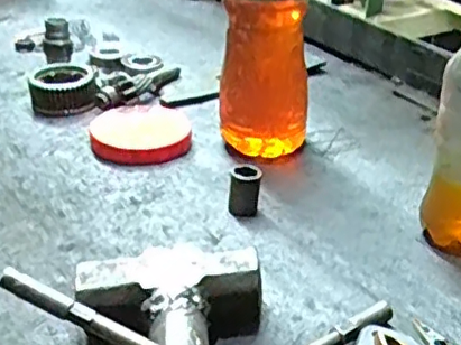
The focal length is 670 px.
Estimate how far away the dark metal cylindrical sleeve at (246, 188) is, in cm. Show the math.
Edges: (246, 164), (242, 218)
Physical size ≈ 4.2 cm
Size in the image = sqrt((246 - 242)^2 + (218 - 164)^2) = 54 px
Depth = focal length * physical size / size in the image = 670 * 4.2 / 54 = 52.1 cm
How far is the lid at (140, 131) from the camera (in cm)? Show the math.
Edges: (89, 138), (191, 132)
Physical size ≈ 9.3 cm
Size in the image = sqrt((191 - 89)^2 + (138 - 132)^2) = 102 px
Depth = focal length * physical size / size in the image = 670 * 9.3 / 102 = 61.1 cm
